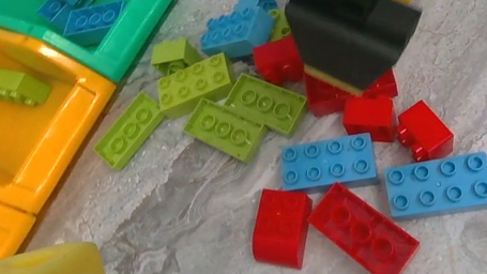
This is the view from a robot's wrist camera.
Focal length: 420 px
**For someone facing the camera, would it be right to tell them the lime green brick at (261, 102) is on their left compared to the light blue lego at (446, 185)?
[A] no
[B] yes**
[A] no

**If the lime green lego at (121, 142) tows the light blue lego at (446, 185) behind it, which way is the pair heading in the image, left or right?
[A] left
[B] right**
[A] left

**If a box is put right beside the lime green lego at (121, 142) on its right-hand side in the picture, is it horizontally closer to the lime green brick at (261, 102) than the lime green lego at (121, 142) is?
[A] no
[B] yes**
[B] yes

